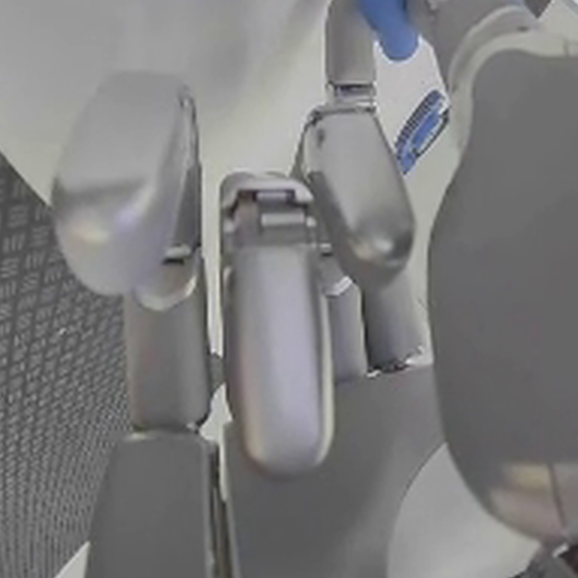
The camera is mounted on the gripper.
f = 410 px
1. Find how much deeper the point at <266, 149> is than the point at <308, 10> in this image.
0.046m
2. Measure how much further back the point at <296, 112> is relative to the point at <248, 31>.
0.052m
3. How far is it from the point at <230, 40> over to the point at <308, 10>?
0.029m
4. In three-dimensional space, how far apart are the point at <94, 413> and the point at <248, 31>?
0.214m
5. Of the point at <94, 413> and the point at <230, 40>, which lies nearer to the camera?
the point at <230, 40>
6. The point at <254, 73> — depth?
0.123m
